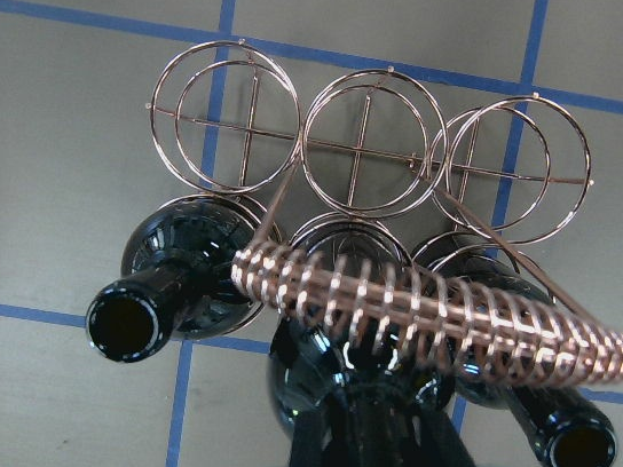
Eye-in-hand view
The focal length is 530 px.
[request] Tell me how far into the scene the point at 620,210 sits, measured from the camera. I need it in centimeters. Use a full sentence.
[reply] In this image, the depth of the point at 620,210 is roughly 42.1 centimeters.
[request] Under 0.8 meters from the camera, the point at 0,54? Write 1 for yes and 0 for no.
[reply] 1
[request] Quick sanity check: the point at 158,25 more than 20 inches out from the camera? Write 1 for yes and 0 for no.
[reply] 0
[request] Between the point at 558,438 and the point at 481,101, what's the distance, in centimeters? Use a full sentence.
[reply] The vector from the point at 558,438 to the point at 481,101 has a length of 29.4 centimeters.
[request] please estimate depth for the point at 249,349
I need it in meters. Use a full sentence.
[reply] Measured from the camera, the point at 249,349 is 0.446 meters away.
